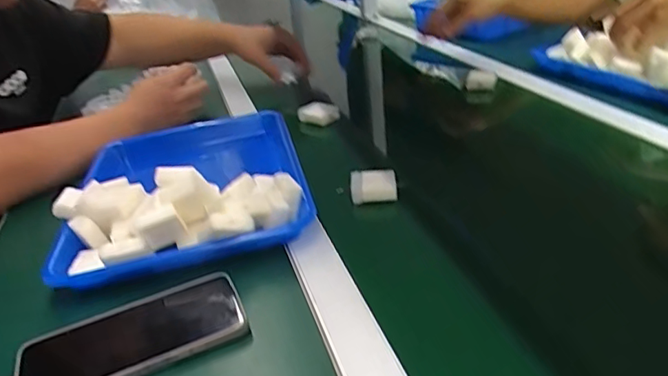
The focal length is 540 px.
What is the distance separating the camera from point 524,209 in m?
1.229

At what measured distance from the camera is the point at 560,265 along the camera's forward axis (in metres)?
1.229

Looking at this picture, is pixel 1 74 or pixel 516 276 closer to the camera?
pixel 1 74

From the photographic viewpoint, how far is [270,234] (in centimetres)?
47.9

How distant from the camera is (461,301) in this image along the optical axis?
1290 millimetres

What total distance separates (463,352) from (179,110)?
2.969 ft

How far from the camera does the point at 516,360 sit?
1.268m

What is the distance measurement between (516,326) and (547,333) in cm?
7.0

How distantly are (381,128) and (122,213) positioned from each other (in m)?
1.136

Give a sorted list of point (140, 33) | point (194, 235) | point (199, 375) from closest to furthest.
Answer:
point (199, 375) < point (194, 235) < point (140, 33)

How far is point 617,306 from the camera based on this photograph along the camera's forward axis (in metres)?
1.200

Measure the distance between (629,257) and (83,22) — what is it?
115.7 centimetres

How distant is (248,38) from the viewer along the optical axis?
903 millimetres

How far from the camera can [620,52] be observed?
2.578 feet

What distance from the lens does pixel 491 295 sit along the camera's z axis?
126.8 cm

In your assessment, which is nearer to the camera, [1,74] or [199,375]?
[199,375]

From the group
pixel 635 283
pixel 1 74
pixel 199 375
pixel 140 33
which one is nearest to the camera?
pixel 199 375

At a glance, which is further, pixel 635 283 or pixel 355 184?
pixel 635 283

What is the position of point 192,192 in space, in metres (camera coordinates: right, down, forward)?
(-0.126, 0.004, 0.480)

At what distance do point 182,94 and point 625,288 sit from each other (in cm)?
102.5

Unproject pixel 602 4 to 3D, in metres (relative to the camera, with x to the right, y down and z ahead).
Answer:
(0.506, -0.346, 1.018)

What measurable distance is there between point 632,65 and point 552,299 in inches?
25.44

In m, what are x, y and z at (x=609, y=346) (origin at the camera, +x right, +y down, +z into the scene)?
(0.618, 0.355, 1.212)
